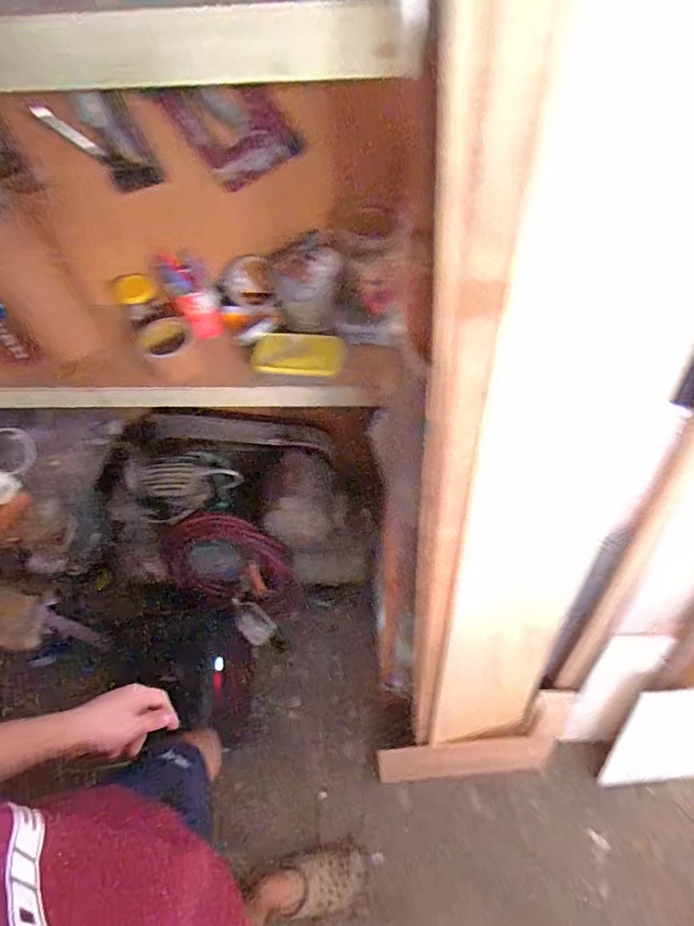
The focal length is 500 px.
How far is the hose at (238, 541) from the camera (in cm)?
125.9
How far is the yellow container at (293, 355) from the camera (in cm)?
81.6
